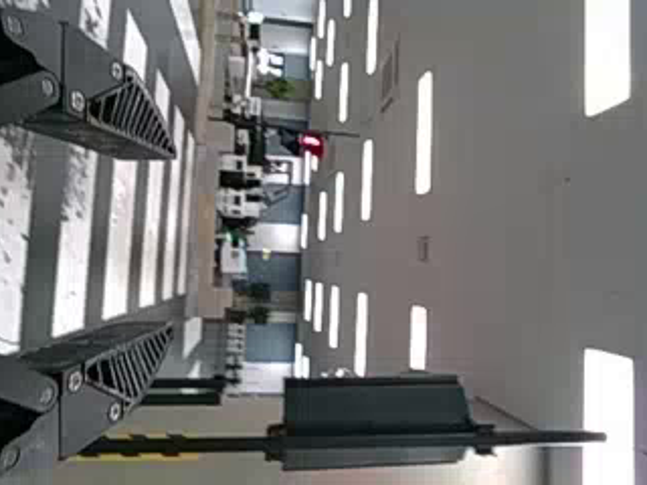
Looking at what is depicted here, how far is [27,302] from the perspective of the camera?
1.927 meters

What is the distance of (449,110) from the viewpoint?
12.719ft

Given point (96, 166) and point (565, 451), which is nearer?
point (565, 451)

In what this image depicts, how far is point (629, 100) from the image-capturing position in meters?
2.005

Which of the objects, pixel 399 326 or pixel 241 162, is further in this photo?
pixel 241 162

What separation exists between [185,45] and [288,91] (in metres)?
4.893

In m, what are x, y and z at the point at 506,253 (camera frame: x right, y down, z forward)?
(1.224, 0.075, 2.932)

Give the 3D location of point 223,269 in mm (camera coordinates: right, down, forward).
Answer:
(-1931, 527, 8443)

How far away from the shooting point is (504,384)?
2.888 metres

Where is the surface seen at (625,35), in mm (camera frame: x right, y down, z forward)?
(1427, -981, 2052)

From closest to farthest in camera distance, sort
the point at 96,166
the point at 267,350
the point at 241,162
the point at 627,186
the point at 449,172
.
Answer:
the point at 627,186, the point at 96,166, the point at 449,172, the point at 241,162, the point at 267,350

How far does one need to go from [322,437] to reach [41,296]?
4.913 ft

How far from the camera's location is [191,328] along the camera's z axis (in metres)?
6.270

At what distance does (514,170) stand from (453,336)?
4.785ft

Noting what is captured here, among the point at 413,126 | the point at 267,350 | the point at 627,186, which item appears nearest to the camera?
the point at 627,186

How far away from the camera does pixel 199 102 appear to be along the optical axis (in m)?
6.338

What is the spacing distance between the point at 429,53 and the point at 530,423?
11.451 feet

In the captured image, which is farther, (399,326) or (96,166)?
(399,326)

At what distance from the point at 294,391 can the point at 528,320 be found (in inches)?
67.57

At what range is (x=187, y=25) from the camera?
17.447ft

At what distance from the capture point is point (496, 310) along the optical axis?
300.8 centimetres

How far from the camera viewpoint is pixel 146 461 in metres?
2.055

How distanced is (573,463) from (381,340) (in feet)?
10.932
